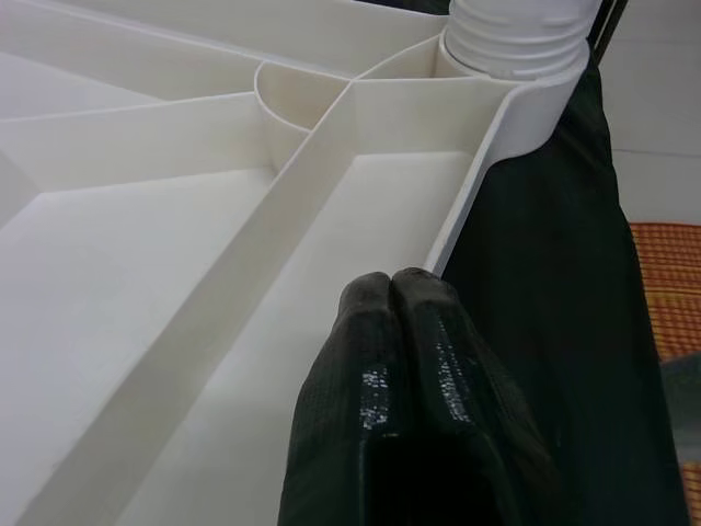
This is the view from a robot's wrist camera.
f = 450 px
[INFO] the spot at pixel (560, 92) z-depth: 19 centimeters.
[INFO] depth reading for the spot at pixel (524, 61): 18 centimeters.
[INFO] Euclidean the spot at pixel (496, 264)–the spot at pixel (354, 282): 9 centimeters.
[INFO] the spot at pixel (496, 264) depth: 16 centimeters.
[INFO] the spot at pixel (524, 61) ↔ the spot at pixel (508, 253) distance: 8 centimeters.
